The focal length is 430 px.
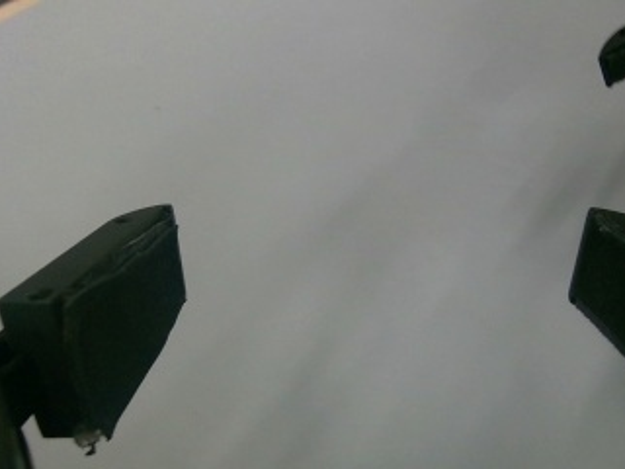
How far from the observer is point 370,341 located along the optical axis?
198 mm

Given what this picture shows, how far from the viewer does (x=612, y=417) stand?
0.589 feet

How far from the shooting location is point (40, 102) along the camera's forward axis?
264 millimetres

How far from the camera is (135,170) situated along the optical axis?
0.242 meters

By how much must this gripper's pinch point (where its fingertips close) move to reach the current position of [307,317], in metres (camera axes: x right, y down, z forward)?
(-0.022, 0.038, 0.094)

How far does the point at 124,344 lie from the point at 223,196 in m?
0.164

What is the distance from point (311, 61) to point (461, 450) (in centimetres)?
23.6

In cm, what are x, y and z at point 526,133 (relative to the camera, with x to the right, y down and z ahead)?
(13.0, -6.1, 24.7)

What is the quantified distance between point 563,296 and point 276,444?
0.509ft

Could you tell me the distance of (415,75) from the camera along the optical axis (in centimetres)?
26.8

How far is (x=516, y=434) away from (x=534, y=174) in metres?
0.141

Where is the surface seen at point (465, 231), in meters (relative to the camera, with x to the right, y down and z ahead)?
(0.082, -0.002, 0.221)

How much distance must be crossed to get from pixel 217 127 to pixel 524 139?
0.183 meters

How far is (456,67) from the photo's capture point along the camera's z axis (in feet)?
0.887

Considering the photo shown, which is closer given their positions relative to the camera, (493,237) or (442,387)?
(442,387)

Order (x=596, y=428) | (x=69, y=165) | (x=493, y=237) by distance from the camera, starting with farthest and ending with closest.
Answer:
(x=69, y=165) → (x=493, y=237) → (x=596, y=428)

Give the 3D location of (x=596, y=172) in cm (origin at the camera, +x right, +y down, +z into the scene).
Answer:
(16.7, -3.6, 23.4)

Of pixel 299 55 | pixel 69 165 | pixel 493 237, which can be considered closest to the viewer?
pixel 493 237

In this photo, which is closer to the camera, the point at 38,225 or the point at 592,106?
the point at 38,225

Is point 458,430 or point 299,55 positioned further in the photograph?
point 299,55

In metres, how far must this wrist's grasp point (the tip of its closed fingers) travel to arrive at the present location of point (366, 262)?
0.106

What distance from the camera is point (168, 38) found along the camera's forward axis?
286 mm

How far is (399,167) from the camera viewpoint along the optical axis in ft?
0.784

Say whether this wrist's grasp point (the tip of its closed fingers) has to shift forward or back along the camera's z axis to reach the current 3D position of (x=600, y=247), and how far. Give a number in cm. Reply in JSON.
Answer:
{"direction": "back", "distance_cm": 3.2}

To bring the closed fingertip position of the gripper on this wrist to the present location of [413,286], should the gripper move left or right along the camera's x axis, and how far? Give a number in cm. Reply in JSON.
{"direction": "right", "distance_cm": 3.1}

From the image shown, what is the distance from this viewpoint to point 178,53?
280 millimetres

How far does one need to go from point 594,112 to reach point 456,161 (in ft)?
0.338
